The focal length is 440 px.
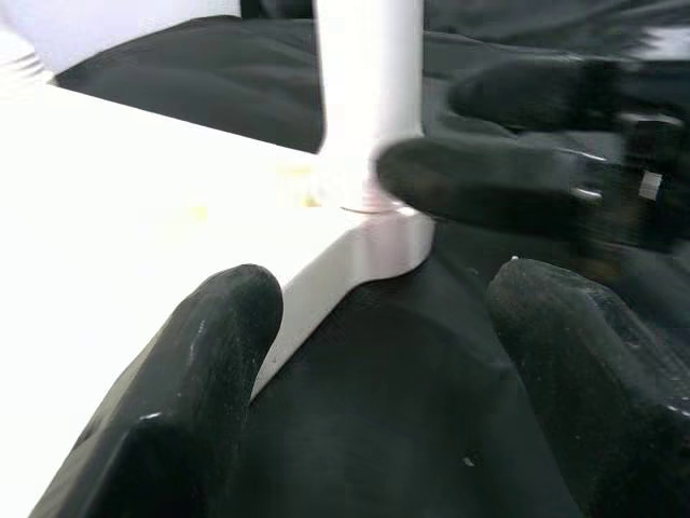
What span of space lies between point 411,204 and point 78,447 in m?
0.110

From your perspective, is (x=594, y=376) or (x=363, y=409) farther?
(x=363, y=409)

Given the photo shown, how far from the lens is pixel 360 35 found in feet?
0.445

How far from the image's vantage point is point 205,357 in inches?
2.55

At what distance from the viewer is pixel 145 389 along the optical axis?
0.193ft

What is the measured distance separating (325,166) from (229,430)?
11.7 cm

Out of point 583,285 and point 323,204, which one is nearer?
point 583,285

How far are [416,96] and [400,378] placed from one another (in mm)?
102

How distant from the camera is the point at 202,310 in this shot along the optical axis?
0.240 ft

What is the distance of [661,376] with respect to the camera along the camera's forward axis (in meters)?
0.058

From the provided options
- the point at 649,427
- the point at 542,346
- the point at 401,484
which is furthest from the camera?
the point at 401,484

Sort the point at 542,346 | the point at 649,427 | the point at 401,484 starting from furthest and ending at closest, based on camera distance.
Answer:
the point at 401,484 > the point at 542,346 > the point at 649,427

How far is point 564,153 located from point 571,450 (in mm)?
72

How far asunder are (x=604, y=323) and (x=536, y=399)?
0.023 meters

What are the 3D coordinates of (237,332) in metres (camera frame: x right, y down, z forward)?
(-0.019, 0.013, 0.075)

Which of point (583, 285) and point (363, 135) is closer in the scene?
point (583, 285)

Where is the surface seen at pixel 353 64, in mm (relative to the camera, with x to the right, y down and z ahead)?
(1, -62, 141)

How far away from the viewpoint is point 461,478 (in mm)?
131

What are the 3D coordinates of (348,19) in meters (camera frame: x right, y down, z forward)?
(0.000, -0.073, 0.134)

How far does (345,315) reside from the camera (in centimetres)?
18.7

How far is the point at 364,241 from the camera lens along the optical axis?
17.1cm

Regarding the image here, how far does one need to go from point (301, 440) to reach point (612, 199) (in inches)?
4.69

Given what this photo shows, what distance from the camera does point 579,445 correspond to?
0.068 meters
